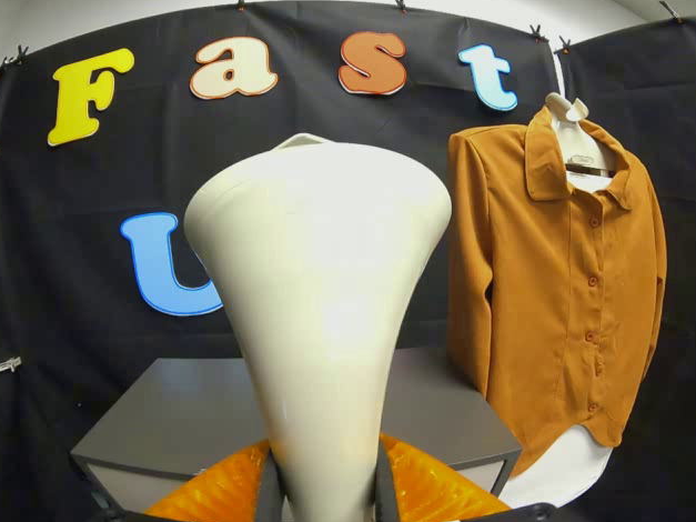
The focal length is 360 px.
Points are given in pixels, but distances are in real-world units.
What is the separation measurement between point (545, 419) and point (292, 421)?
58.3 centimetres

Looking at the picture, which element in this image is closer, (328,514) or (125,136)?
(328,514)

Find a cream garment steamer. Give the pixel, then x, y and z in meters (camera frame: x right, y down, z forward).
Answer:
(322, 289), at (-0.007, 0.009, 0.104)

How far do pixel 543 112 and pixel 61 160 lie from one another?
3.552ft

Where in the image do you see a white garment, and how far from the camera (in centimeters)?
(561, 473), 52.0 centimeters

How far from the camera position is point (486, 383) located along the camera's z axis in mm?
482

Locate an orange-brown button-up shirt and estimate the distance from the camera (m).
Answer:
(555, 289), 0.482 m

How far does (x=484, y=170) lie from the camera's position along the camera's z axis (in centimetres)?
46.2

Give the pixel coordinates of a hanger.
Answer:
(575,140)

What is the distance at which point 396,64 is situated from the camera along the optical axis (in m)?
0.885

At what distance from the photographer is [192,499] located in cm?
7.8

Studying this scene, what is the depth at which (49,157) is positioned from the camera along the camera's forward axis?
2.249 ft

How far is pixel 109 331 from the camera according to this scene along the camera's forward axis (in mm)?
792

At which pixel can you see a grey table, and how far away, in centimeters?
(190, 412), 47.7 centimeters

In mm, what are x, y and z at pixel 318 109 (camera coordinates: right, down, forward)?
(-72, -447, 856)

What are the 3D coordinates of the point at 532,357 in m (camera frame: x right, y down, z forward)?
(0.282, 0.162, 0.484)

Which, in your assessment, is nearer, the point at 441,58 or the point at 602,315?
the point at 602,315

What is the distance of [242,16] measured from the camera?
0.753 m

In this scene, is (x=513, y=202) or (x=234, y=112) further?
(x=234, y=112)

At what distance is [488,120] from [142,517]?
117.7 centimetres

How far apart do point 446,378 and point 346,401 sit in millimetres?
490

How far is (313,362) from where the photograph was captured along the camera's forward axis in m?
0.102
